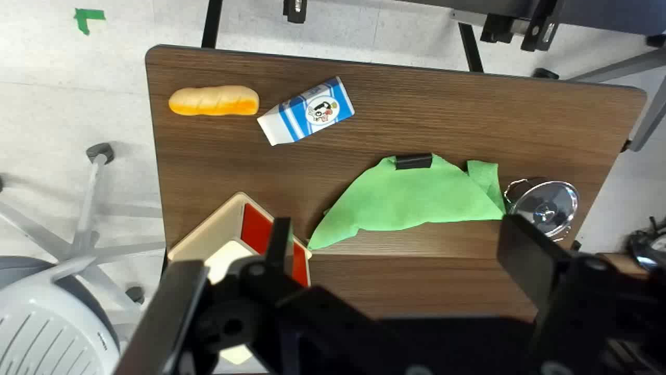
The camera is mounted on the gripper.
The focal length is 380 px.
When the spot at 36,159 and the spot at 439,73 are compared by distance to the camera, the closer is the spot at 439,73.
The nearer to the camera, of the spot at 63,64 and the spot at 153,118, is the spot at 153,118.
The vector from the spot at 15,96 to the spot at 153,118 has a length of 1.056 m.
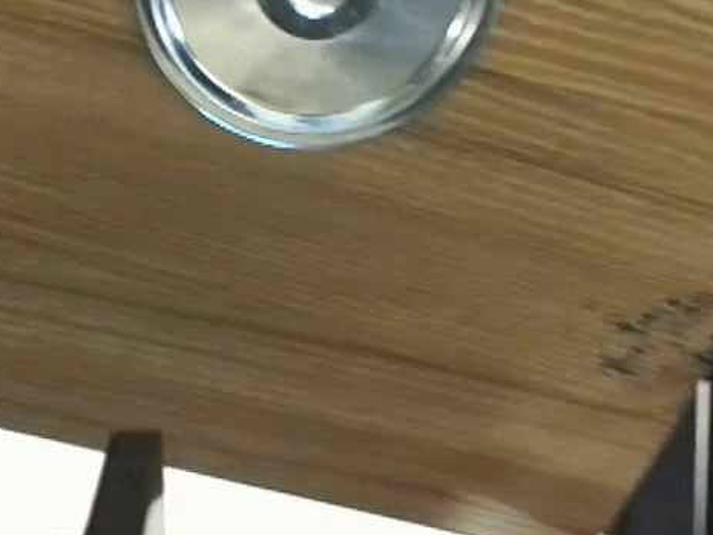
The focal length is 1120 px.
The nearer to the camera, of the spot at 491,494 and the spot at 569,51, is the spot at 569,51.
The vector from the spot at 499,83 to the spot at 261,180 has a length of 0.072 m.
